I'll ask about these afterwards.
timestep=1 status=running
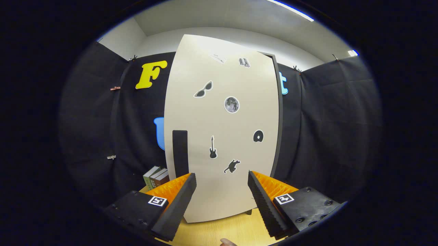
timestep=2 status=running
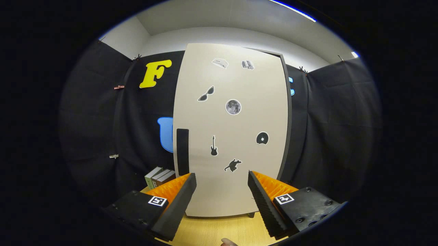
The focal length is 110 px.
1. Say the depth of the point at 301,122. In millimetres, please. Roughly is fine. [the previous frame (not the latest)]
Roughly 908 millimeters.
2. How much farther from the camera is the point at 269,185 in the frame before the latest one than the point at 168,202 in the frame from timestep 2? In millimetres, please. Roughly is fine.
31 millimeters.
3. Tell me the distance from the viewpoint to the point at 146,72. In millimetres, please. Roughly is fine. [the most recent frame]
Roughly 625 millimeters.
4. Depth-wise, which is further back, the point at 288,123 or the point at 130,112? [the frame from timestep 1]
The point at 288,123.
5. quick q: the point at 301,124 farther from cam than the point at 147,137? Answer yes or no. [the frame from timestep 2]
Yes.
